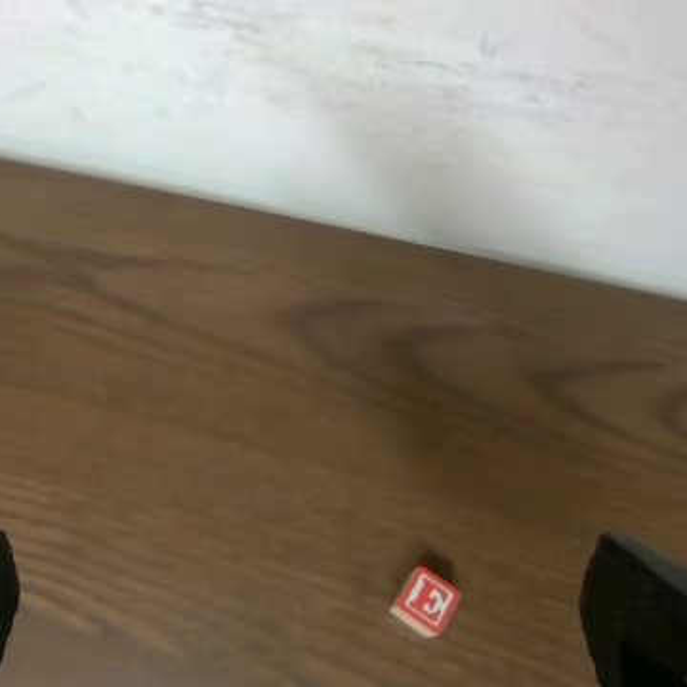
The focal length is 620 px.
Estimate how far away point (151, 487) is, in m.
0.44
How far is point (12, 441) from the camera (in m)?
0.45
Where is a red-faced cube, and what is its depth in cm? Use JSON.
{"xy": [428, 600], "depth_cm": 37.6}
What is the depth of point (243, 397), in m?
0.47
